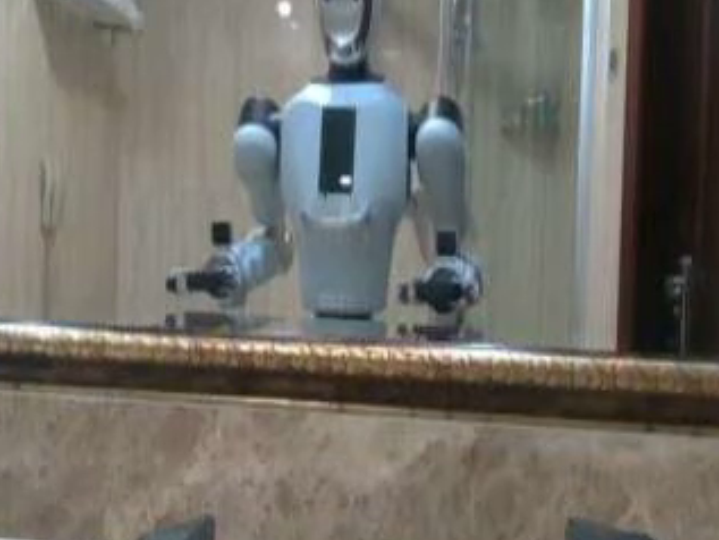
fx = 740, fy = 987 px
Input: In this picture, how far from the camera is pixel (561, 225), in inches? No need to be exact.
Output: 106 inches
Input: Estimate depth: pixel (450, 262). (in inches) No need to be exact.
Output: 53 inches
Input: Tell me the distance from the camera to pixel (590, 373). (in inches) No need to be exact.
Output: 27 inches
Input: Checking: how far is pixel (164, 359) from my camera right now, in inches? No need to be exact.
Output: 29 inches
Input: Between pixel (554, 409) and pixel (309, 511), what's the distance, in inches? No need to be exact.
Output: 10 inches
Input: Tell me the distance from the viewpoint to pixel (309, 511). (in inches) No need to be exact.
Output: 29 inches
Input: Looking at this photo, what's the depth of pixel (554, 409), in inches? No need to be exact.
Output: 28 inches
